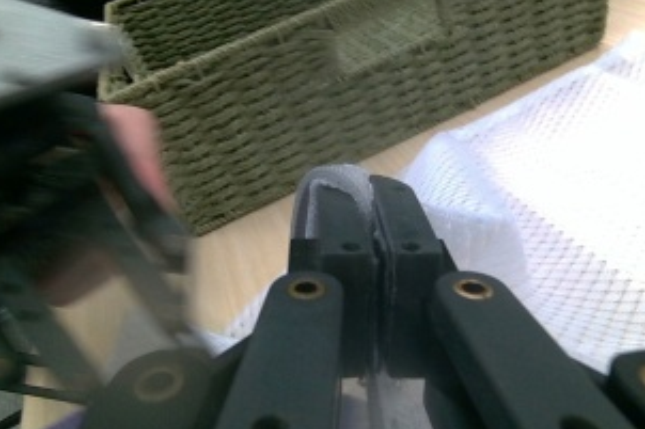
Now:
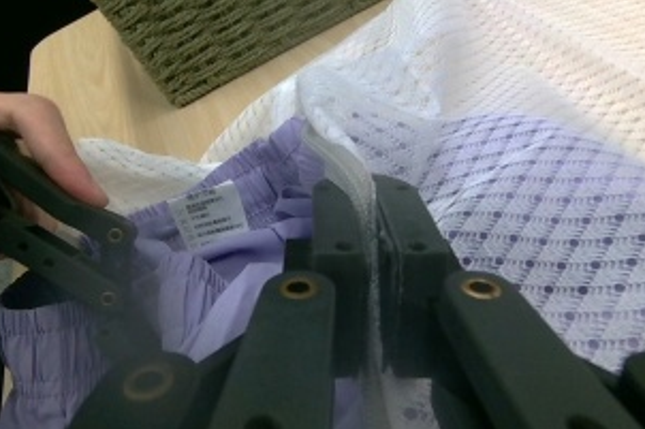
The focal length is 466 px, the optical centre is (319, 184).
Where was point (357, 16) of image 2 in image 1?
[364, 161]
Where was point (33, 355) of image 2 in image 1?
out of view
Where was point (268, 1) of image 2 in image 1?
[285, 148]
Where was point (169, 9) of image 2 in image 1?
[198, 155]
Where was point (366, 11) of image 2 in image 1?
[372, 159]
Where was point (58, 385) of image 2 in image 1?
out of view
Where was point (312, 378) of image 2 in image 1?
on the gripper
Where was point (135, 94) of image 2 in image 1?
hidden
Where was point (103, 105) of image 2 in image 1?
hidden
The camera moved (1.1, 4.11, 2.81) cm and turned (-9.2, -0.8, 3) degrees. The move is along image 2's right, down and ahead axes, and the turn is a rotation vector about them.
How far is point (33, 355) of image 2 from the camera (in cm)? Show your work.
Match in image 1: out of view, so can't triangulate
Estimated depth ≈ 17.3 cm
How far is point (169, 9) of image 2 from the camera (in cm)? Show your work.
Match in image 1: (198, 155)
Lens distortion: small
Corrected for the turn = (198, 155) rotated by (9.2, 0.8, -3) degrees = (199, 85)
Disparity in y = 85 - 9 = 76 px
Pixels from centre = 85 - 184 = -99 px
Depth = (focal length * move down - pixels from centre * move ahead) / disparity = (466 * 4.11 - (-99) * 2.81) / 76 = (1915.26 - (-278.19)) / 76 = 2193.45 / 76 = 28.9 cm
